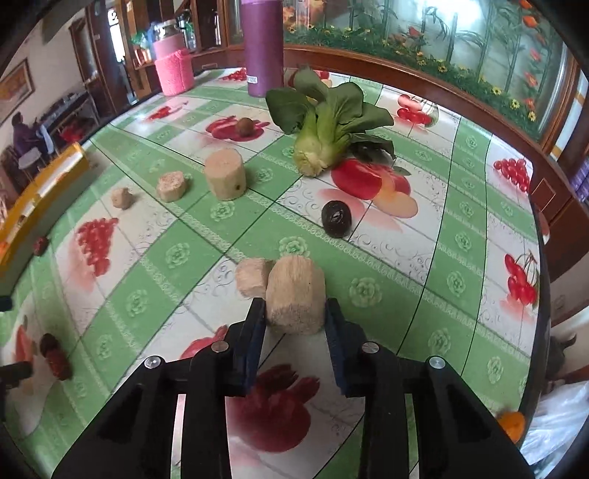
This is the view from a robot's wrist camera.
[INFO] depth to the bok choy: 18.2 centimeters
[INFO] the dark round fruit z-depth: 15.3 centimeters
[INFO] the dark round fruit grip opening: 2.2 centimeters
[INFO] the pink-sleeved jar vs the smaller chunk nearer: The smaller chunk
